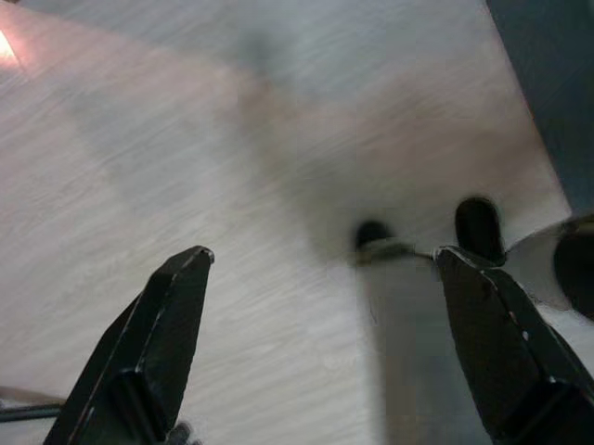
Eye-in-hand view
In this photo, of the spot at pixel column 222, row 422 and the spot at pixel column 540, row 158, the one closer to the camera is the spot at pixel column 540, row 158.
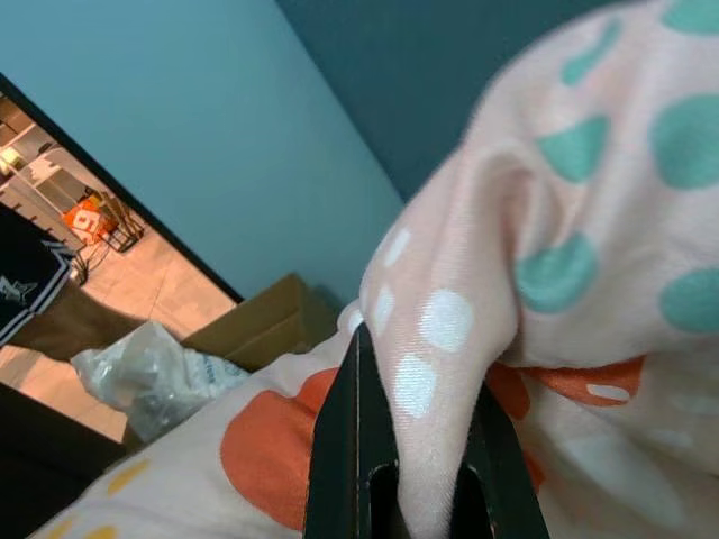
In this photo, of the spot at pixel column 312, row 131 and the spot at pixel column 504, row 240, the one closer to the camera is the spot at pixel column 504, row 240.
